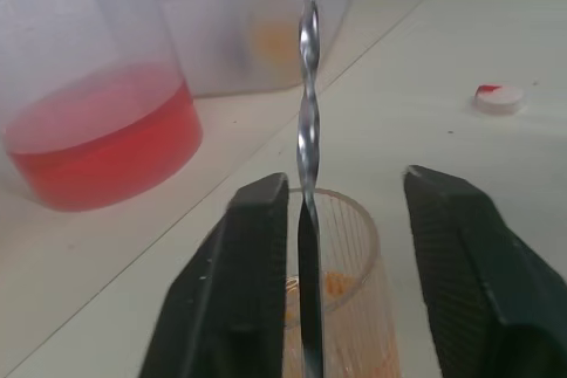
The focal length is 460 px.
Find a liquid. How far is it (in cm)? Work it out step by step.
Pixel: (107, 137)
Edge pixels: (26, 178), (189, 97)
Apparent size = √((189 - 26)² + (178 - 97)²) = 182 px
Real size ≈ 15.1 cm
Depth = focal length · real size / apparent size = 460 · 15.1 / 182 = 38.2 cm
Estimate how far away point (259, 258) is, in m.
0.07
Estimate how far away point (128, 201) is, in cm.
39.4
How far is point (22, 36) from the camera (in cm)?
31.8
